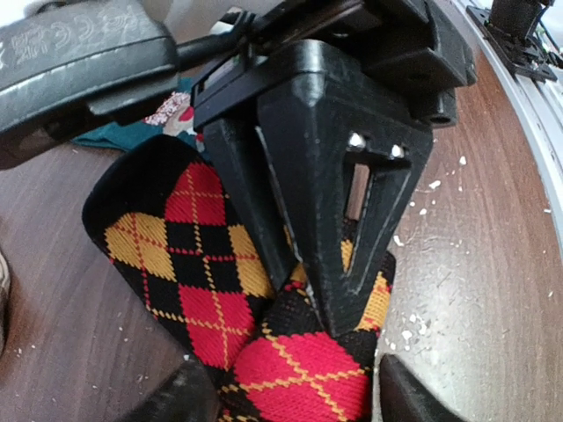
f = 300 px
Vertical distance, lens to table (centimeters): 13.1
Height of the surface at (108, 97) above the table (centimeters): 10.6
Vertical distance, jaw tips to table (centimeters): 2.5
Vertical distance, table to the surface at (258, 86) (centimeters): 8.8
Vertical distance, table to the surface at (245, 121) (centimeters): 6.9
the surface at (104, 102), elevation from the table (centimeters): 10.6
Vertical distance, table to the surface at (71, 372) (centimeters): 0.0
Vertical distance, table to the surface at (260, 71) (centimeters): 9.0
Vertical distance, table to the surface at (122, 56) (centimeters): 11.2
